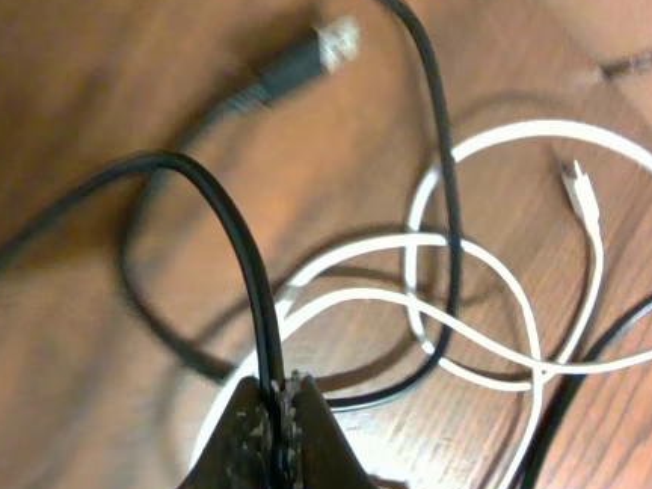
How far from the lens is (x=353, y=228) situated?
0.532 ft

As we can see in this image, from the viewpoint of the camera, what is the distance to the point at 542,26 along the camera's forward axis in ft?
0.630

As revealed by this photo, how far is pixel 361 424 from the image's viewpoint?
16.7cm

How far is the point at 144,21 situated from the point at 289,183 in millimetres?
62

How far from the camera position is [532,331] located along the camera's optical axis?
194mm

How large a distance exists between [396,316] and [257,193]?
6.4 centimetres

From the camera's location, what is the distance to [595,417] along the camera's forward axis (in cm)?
21.4

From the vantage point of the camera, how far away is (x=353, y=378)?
0.541 ft

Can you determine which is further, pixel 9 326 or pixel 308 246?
pixel 308 246

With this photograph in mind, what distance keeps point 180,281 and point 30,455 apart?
62mm

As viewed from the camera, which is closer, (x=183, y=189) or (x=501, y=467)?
(x=183, y=189)

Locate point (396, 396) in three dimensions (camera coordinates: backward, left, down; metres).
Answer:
(-0.170, -0.023, 0.052)

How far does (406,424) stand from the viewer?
0.175 meters

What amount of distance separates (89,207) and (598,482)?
226mm

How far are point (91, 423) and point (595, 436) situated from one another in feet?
0.647

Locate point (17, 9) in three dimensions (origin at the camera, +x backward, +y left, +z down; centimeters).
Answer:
(-11.9, 8.0, -6.1)

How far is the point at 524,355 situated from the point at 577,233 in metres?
0.053

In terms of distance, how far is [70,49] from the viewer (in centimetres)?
12.4

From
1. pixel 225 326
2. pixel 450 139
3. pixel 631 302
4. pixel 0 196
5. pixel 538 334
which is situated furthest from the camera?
pixel 631 302

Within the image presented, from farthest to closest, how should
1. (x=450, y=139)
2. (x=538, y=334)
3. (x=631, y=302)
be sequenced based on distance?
(x=631, y=302) > (x=538, y=334) > (x=450, y=139)

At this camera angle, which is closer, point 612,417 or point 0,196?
point 0,196

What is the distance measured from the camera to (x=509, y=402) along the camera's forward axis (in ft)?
0.637

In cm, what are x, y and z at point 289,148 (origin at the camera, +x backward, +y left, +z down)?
(-15.2, 1.2, -3.0)
